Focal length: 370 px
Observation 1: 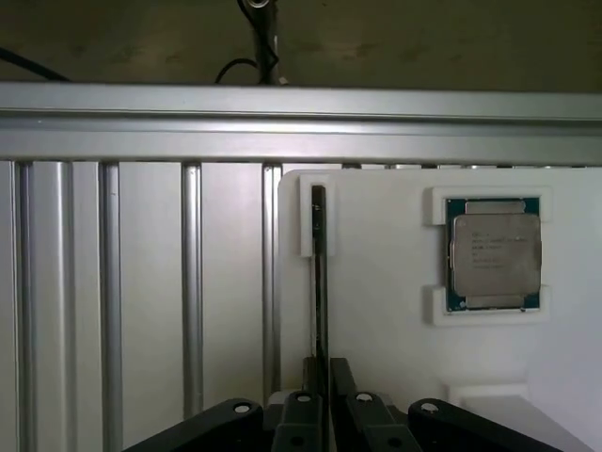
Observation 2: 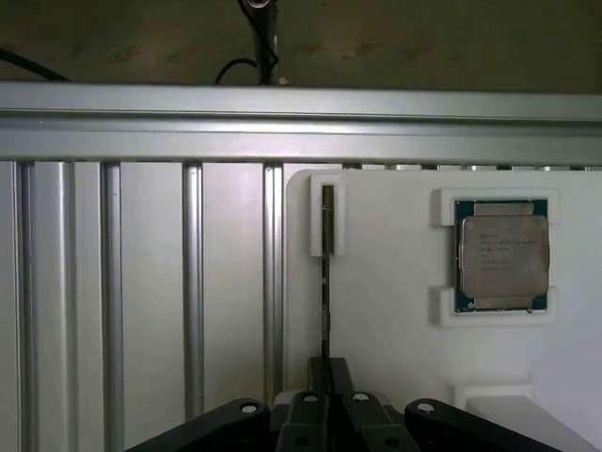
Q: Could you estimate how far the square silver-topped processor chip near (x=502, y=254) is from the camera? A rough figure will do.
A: 0.16 meters
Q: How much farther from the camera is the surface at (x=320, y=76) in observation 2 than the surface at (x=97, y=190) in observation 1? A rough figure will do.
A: 0.86 meters
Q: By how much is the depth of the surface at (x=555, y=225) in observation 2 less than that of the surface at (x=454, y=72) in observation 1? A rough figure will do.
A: 0.89 meters
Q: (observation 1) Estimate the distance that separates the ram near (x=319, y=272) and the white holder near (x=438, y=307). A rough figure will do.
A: 0.06 meters
